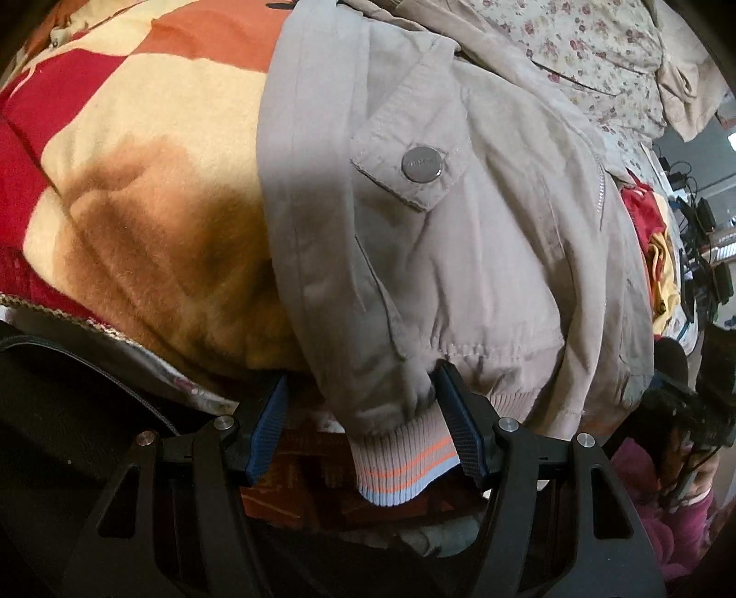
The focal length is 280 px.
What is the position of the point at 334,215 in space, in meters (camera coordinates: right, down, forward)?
(-0.010, -0.028, 0.091)

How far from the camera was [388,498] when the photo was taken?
10.3cm

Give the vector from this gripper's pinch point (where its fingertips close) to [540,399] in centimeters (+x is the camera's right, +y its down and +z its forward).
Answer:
(10.1, 2.1, 0.2)

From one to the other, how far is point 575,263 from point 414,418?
0.11 meters

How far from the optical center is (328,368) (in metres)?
0.10

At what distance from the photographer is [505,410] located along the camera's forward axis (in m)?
0.13

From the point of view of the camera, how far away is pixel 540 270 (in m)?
0.13

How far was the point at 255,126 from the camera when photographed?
0.322 ft

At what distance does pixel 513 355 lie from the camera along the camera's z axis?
11.5 cm

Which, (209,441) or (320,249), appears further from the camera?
(320,249)

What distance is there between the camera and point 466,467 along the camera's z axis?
7.4 centimetres

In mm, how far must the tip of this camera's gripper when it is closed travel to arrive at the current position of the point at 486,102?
181

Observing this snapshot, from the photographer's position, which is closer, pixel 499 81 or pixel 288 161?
pixel 288 161

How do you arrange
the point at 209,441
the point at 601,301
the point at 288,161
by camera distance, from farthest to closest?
the point at 601,301 → the point at 288,161 → the point at 209,441

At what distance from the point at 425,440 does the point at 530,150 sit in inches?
6.40

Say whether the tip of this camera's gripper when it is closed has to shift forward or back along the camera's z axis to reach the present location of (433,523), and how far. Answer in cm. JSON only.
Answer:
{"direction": "forward", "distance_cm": 10.3}

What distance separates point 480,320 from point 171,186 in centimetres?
13.5

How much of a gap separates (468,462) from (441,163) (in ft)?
0.36

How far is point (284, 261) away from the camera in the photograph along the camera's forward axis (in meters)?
0.09

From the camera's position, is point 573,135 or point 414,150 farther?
point 573,135

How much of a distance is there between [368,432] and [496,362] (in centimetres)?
6.2

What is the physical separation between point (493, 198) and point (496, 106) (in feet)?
0.26

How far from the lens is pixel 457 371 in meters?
0.11

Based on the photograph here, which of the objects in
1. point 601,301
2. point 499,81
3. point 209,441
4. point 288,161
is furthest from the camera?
point 499,81

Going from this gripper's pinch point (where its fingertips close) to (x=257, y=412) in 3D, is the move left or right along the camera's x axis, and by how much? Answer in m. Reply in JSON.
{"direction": "left", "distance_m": 0.033}

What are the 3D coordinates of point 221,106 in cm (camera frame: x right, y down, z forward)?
(-6.4, -8.7, 9.3)

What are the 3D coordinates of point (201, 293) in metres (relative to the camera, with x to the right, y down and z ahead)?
(-0.060, -0.003, 0.092)
